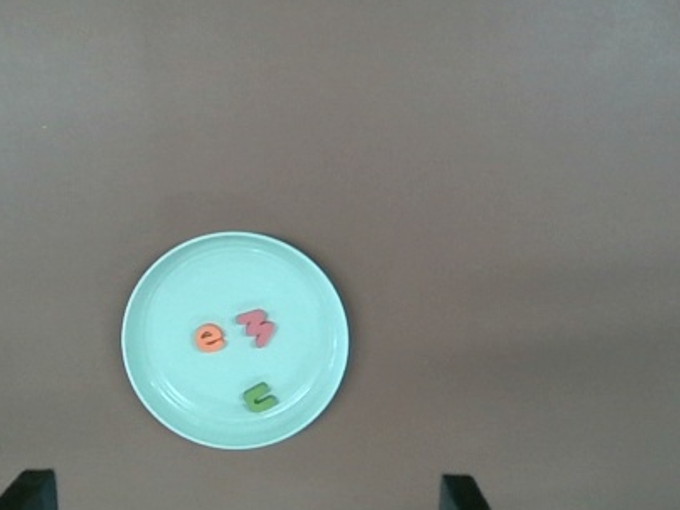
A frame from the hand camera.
[request] Find the depth of the surface at (398, 406). A rough figure will do.
[reply] About 61 cm
[request] Tell me the distance from the camera to the surface at (573, 74). A rough figure will do.
[reply] About 57 cm
[request] Could you estimate how far the surface at (389, 71) is from the camera? A rough figure will do.
[reply] About 56 cm
[request] Camera distance of the surface at (194, 177)? A rough figure will do.
[reply] About 57 cm
[request] I'd like to know the distance between the surface at (389, 71) and the surface at (143, 172). A rough figure will do.
[reply] About 23 cm
[request] Find the distance between the surface at (143, 172) and the camera. A rough figure will do.
[reply] About 56 cm
[request] Distance of the surface at (219, 214) from camera < 100 cm? Return a boolean.
[reply] True
